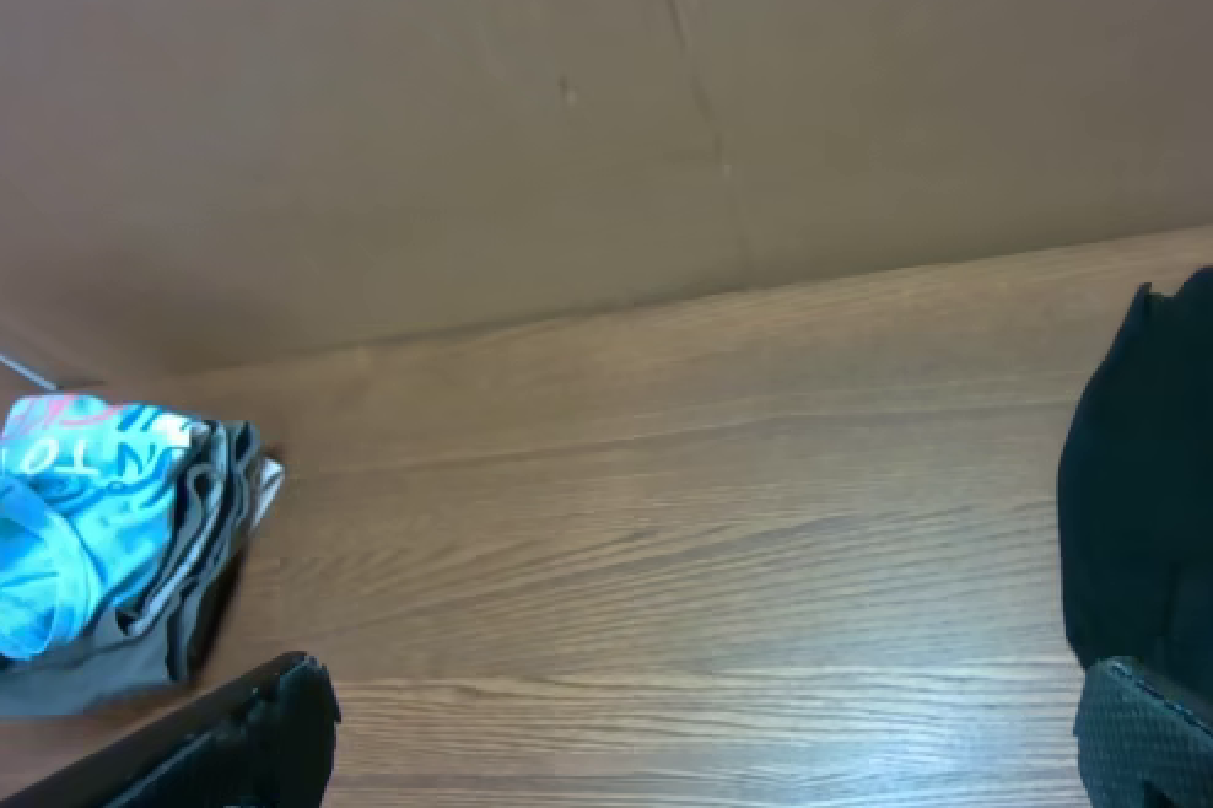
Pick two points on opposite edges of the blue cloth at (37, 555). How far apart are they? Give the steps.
Physical size ≈ 23.5 cm
Edge pixels: (9, 657), (82, 397)
Size in pixels = √((82 - 9)² + (657 - 397)²) = 270 px
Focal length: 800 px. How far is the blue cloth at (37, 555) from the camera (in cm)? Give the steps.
Depth = focal length × physical size / size in pixels = 800 × 23.5 / 270 = 69.6 cm
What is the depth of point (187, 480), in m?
0.725
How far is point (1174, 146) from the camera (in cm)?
66.3
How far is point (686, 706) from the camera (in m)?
0.592
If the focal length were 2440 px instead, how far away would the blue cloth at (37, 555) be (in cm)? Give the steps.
Depth = focal length × physical size / size in pixels = 2440 × 23.5 / 270 = 212.4 cm
